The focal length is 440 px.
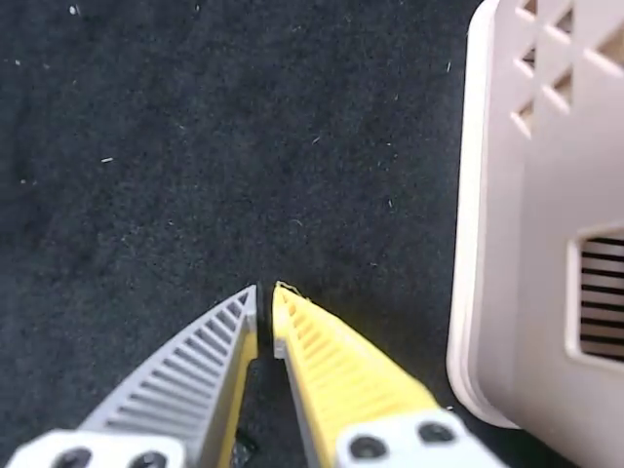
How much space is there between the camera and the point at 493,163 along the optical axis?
14.1 cm

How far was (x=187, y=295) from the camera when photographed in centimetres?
15.0

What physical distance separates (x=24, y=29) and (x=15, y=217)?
67mm

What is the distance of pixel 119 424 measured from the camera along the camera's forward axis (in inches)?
3.15

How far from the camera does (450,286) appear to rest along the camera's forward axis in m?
0.147

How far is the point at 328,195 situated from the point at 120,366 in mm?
90

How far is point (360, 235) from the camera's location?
0.150 m

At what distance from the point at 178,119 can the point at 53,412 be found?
108mm

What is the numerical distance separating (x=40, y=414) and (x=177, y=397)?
94 mm

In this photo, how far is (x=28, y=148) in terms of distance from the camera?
15.4 centimetres

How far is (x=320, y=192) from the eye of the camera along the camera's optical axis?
15.1 cm

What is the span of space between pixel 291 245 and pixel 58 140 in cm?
8.9

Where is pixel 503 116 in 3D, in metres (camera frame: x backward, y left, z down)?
(-0.137, -0.063, -0.035)

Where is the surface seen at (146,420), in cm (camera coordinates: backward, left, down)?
(-8.2, 2.8, 3.5)

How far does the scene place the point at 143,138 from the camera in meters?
0.154

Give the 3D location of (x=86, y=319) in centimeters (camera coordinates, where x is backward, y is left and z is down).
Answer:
(-15.0, 7.2, 3.1)

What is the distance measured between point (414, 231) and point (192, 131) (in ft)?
0.274

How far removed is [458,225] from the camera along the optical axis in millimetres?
148
